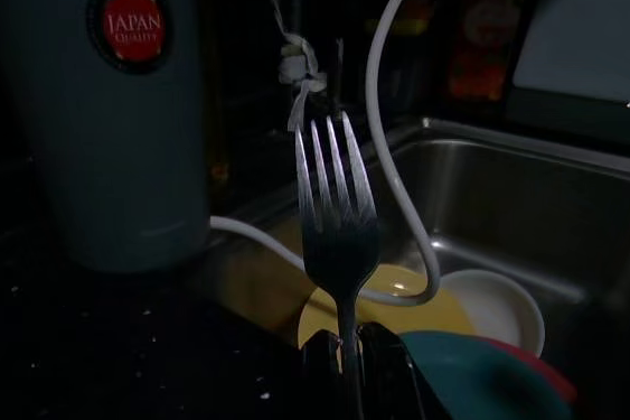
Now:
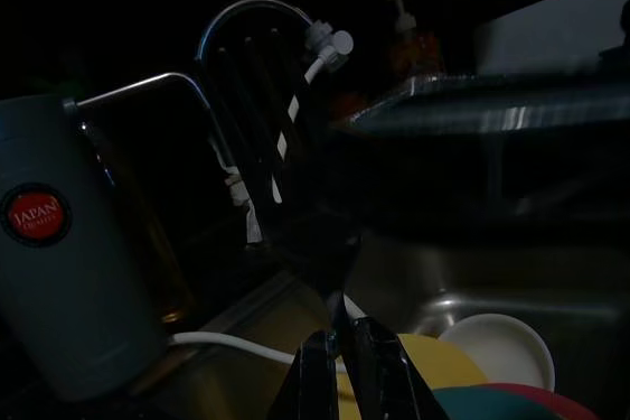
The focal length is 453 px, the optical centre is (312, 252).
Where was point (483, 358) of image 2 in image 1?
[473, 311]
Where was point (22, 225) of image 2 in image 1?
[114, 34]
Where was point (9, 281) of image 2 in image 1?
[71, 105]
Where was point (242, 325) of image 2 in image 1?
[272, 222]
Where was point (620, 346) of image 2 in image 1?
[583, 328]
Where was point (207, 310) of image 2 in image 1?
[239, 196]
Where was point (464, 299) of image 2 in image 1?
[453, 247]
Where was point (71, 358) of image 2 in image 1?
[117, 222]
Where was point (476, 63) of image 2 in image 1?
[534, 10]
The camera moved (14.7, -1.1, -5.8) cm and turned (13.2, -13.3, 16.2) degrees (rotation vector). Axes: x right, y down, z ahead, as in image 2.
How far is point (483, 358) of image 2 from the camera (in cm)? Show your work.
In image 1: (473, 311)
Lens distortion: small
Corrected for the turn = (473, 311) rotated by (-13.2, 13.3, -16.2) degrees = (645, 362)
Disparity in x = 645 - 483 = 162 px
Pixels from centre = 645 - 312 = 333 px
Depth = (focal length × move right - pixels from centre × move ahead) / disparity = (453 × 14.7 - 333 × (-5.8)) / 162 = (6659.1 - (-1931.4)) / 162 = 8590.5 / 162 = 53.0 cm
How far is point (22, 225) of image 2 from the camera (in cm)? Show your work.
In image 1: (114, 34)
Lens distortion: small
Corrected for the turn = (114, 34) rotated by (-13.2, 13.3, -16.2) degrees = (206, 202)
Disparity in x = 206 - 22 = 184 px
Pixels from centre = 206 - 312 = -106 px
Depth = (focal length × move right - pixels from centre × move ahead) / disparity = (453 × 14.7 - (-106) × (-5.8)) / 184 = (6659.1 - 614.8) / 184 = 6044.3 / 184 = 32.8 cm
